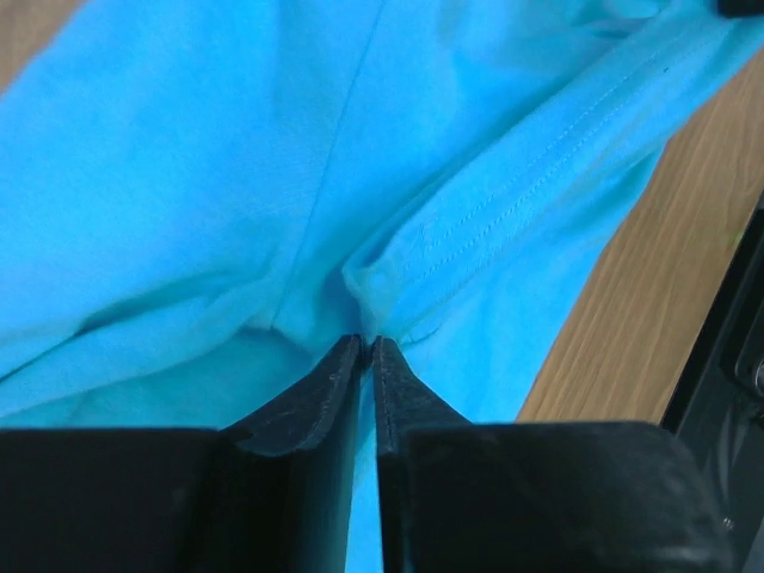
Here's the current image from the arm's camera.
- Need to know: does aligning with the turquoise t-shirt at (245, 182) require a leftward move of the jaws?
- Yes.
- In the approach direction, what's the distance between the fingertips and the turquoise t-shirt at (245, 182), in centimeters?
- Roughly 4.0cm.
